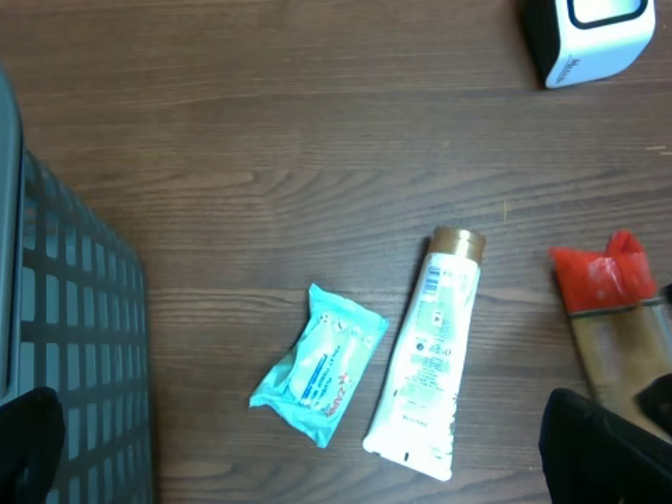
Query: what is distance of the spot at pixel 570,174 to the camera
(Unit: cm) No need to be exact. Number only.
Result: 48
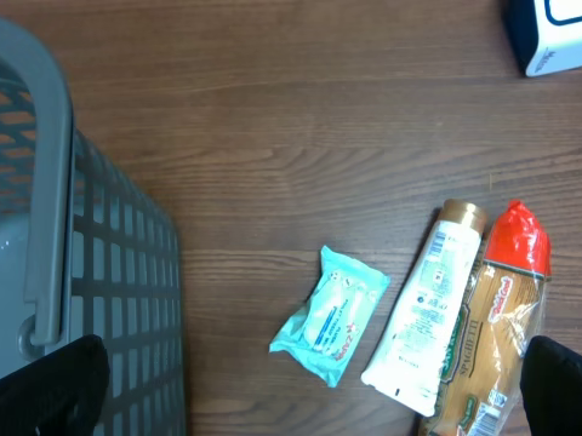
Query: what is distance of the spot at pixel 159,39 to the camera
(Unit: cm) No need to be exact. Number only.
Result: 53
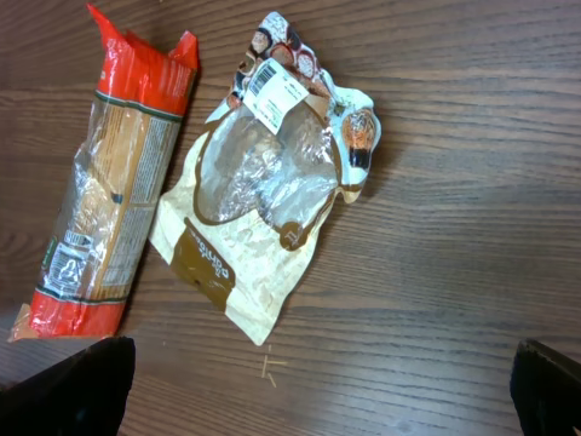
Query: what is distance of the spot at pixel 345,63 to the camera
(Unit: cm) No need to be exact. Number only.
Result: 29
